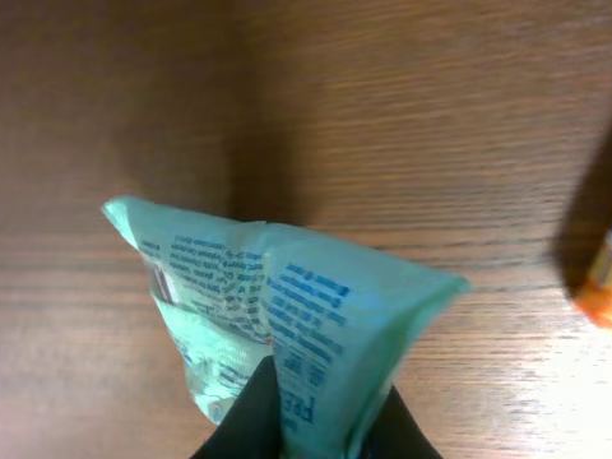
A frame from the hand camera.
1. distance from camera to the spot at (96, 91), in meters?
0.164 meters
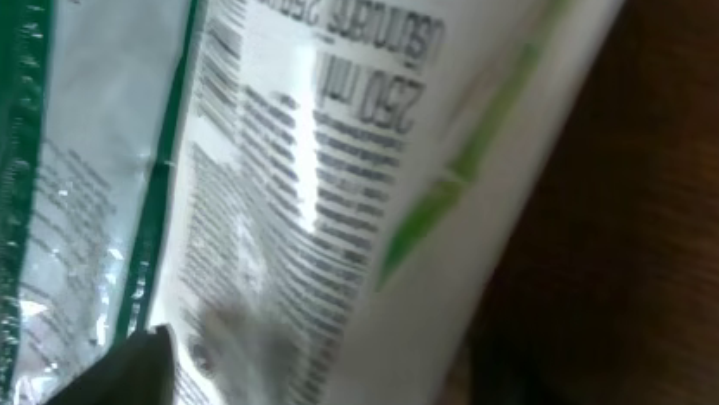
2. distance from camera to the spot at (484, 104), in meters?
0.058 meters
